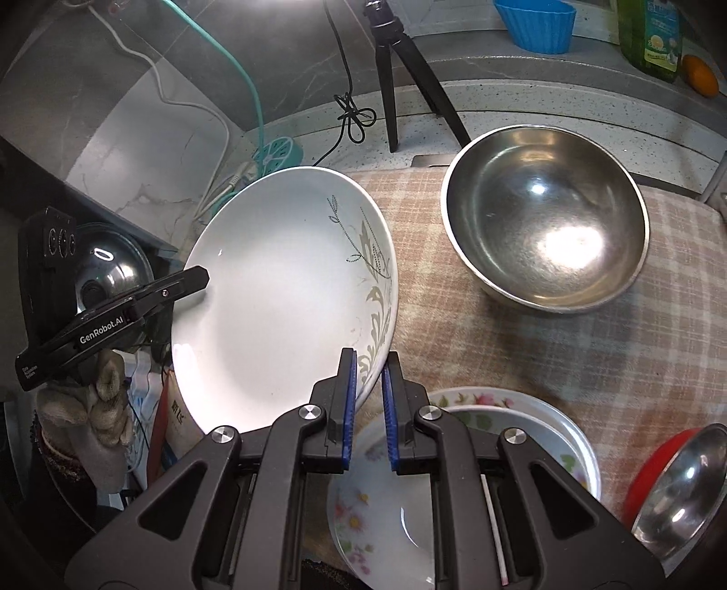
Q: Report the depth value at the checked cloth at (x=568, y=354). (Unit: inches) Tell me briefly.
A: 6.3 in, roughly.
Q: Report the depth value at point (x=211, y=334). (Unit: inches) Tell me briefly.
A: 7.2 in, roughly.
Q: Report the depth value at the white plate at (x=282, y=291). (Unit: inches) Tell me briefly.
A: 6.9 in, roughly.
